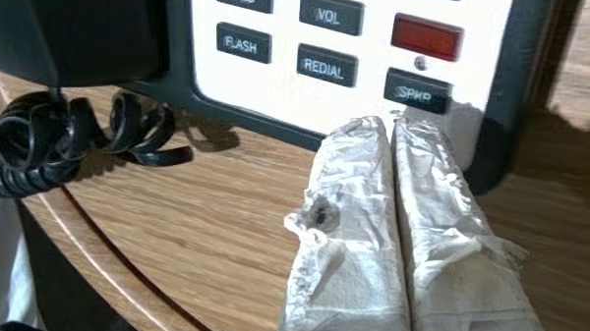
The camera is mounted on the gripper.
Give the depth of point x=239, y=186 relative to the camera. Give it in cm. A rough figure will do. 20cm
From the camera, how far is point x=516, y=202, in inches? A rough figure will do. 6in
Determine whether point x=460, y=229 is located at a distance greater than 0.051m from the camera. yes
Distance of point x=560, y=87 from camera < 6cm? no
